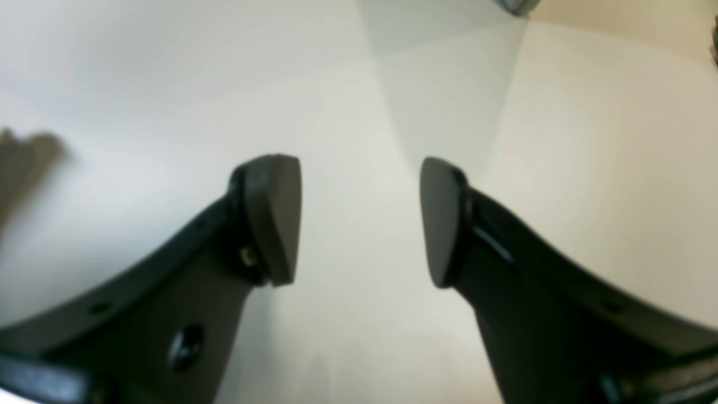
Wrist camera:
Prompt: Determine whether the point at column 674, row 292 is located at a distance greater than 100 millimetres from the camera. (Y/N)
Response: Y

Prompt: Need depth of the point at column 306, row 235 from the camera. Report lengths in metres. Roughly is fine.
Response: ~0.20 metres

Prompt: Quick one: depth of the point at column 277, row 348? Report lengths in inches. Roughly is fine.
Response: ~7 inches

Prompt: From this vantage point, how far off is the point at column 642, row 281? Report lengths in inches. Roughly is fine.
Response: ~9 inches

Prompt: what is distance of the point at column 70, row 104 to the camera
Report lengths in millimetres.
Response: ~217 millimetres

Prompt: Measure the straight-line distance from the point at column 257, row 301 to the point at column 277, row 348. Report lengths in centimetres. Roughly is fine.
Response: ~3 centimetres

